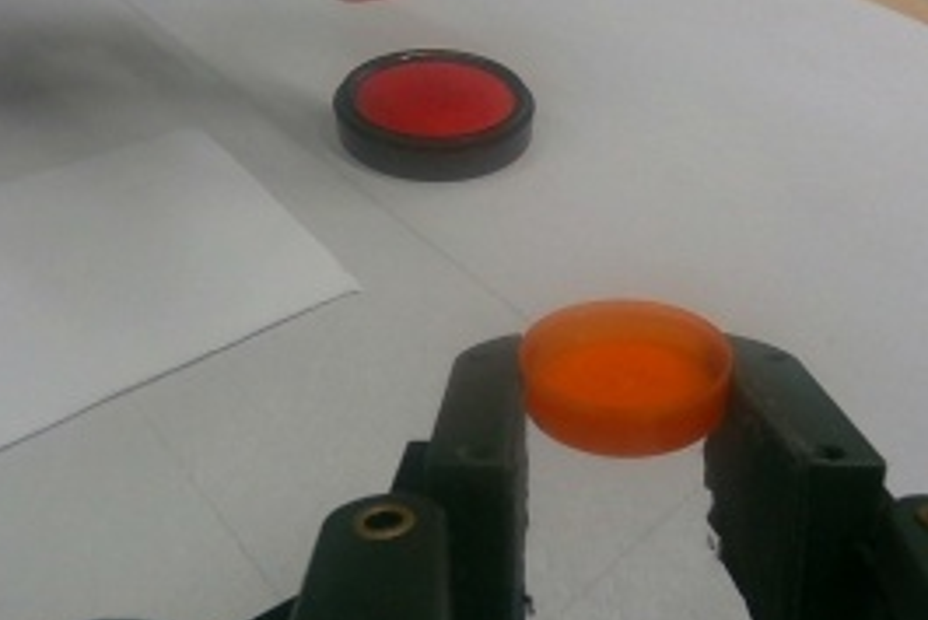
What's the camera depth reading for the paper? Answer: 7.8 in
Looking at the orange lid @ (628, 362), how wide is it? Answer: 0.9 in
Need depth of the orange lid @ (628, 362) from the camera. Answer: 3.5 in
